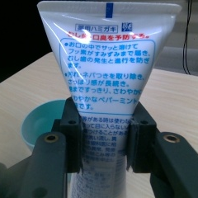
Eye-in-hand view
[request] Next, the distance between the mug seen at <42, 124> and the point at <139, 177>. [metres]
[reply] 0.162 metres
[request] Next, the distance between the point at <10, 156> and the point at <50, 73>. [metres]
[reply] 0.290 metres
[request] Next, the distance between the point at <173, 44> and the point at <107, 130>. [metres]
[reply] 1.468 metres
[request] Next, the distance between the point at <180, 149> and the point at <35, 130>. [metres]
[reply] 0.222 metres
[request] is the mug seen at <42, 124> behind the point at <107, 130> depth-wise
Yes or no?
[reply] Yes
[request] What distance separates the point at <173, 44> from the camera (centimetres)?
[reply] 137.9 centimetres
